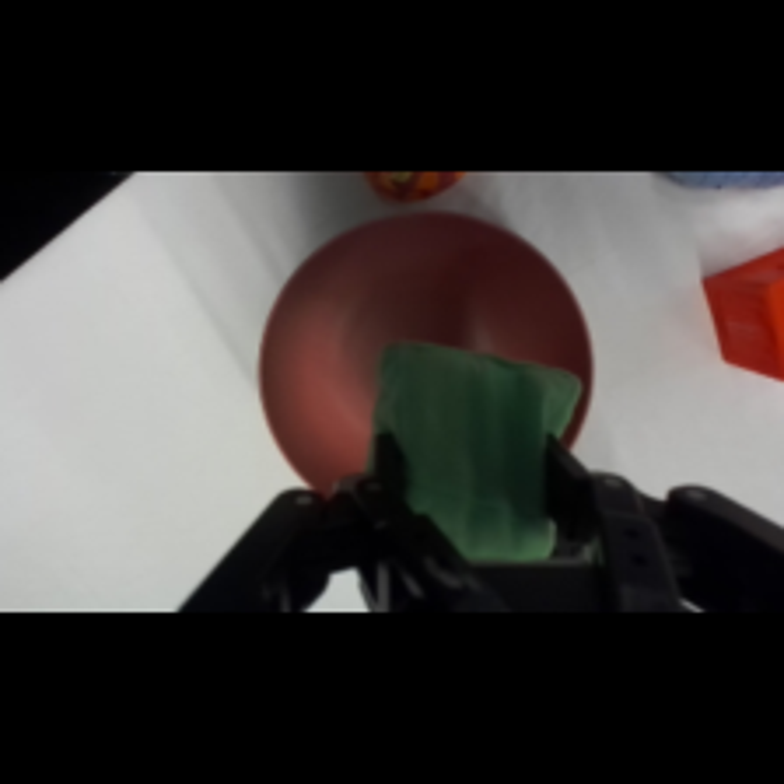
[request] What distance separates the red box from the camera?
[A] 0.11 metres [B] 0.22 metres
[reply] B
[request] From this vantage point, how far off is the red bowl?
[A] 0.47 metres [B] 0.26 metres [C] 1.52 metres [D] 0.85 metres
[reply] B
